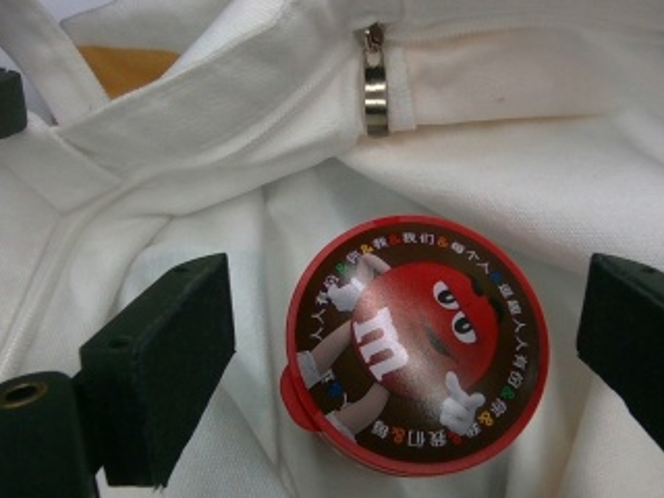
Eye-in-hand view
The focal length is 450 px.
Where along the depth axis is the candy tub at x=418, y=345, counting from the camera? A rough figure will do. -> 10 cm
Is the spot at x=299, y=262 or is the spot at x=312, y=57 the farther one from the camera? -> the spot at x=299, y=262
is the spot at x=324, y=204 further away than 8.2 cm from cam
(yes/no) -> yes
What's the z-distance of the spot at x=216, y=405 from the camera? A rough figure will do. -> 13 cm
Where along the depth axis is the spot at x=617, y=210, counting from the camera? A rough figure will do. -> 12 cm
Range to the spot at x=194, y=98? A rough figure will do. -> 13 cm
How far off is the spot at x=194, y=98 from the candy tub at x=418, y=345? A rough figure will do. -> 9 cm
